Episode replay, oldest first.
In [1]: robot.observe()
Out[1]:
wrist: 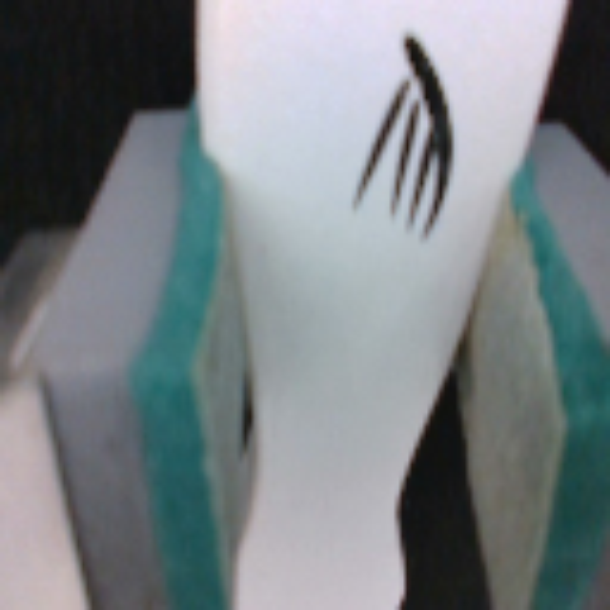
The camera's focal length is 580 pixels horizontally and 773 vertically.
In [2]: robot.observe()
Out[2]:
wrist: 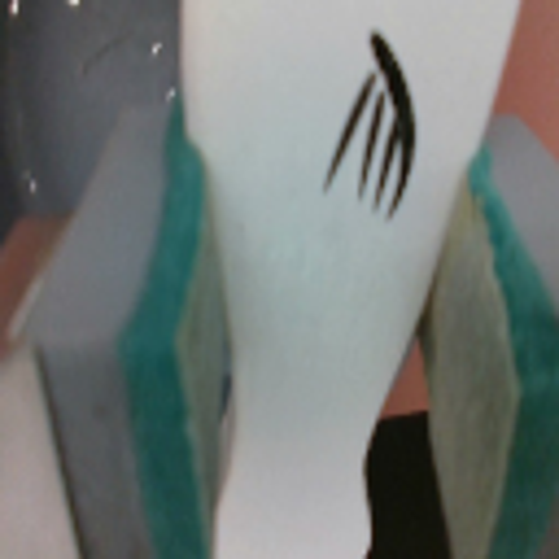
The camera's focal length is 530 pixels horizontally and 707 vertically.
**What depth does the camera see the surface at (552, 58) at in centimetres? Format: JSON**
{"estimate_cm": 14.3}

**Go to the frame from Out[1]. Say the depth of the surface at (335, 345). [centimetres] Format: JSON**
{"estimate_cm": 7.4}

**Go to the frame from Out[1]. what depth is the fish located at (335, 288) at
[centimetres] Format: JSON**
{"estimate_cm": 7.0}

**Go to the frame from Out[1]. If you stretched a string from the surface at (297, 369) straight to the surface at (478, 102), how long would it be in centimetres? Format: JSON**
{"estimate_cm": 3.3}

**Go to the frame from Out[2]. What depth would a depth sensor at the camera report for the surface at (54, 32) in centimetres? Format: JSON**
{"estimate_cm": 19.2}

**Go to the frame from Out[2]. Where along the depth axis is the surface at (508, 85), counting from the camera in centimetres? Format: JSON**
{"estimate_cm": 14.4}

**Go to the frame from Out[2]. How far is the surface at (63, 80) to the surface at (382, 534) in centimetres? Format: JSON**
{"estimate_cm": 18.4}

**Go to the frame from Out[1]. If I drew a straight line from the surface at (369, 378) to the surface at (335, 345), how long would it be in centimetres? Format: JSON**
{"estimate_cm": 0.6}

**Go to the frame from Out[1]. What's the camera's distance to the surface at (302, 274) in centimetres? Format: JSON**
{"estimate_cm": 6.9}

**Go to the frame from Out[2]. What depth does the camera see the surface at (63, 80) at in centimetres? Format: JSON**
{"estimate_cm": 19.6}

